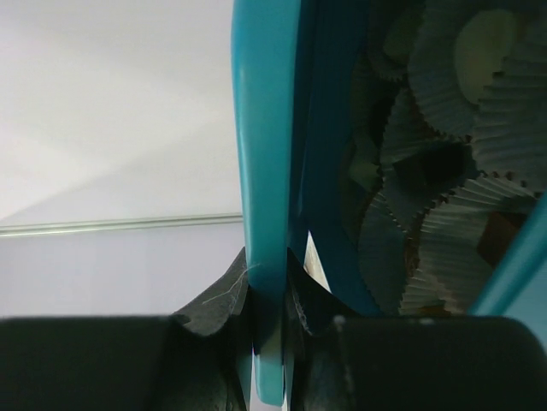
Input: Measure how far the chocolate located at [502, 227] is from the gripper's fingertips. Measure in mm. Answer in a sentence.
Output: I estimate 93 mm.
